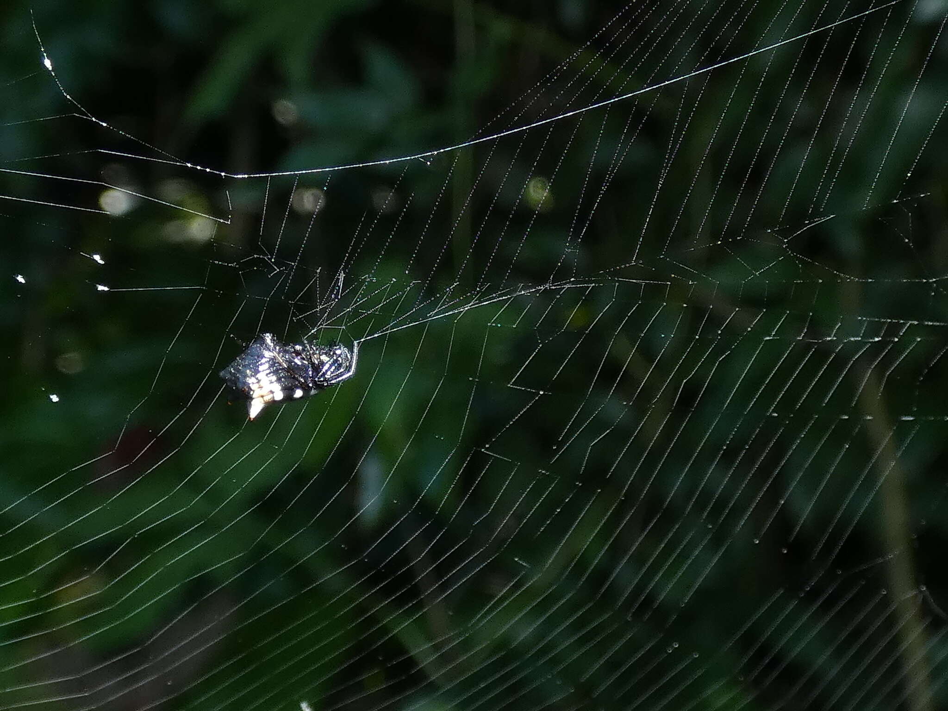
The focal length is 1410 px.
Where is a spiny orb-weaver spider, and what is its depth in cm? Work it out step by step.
Pixel: (286, 371)
Edge pixels: (224, 380), (357, 358)
Size in the image = √((357 - 224)² + (380 - 358)²) = 135 px
Real size ≈ 1.1 cm
Distance = focal length · real size / size in the image = 1410 · 1.1 / 135 = 11.5 cm
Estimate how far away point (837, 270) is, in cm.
14.9
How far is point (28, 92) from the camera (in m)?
0.143
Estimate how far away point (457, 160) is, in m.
0.148
